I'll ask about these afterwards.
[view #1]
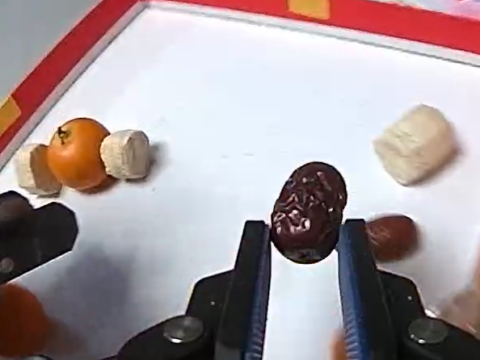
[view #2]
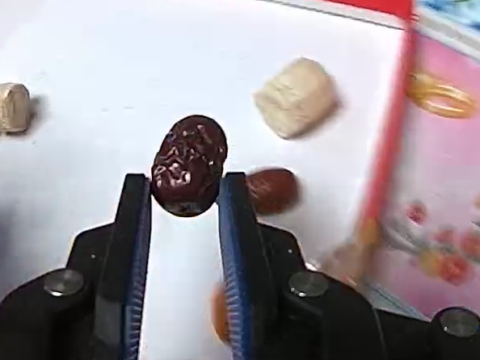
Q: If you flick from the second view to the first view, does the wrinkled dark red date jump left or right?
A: right
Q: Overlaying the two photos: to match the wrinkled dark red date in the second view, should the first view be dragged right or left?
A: left
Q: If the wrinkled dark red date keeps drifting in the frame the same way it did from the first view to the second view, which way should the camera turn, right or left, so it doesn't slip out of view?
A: left
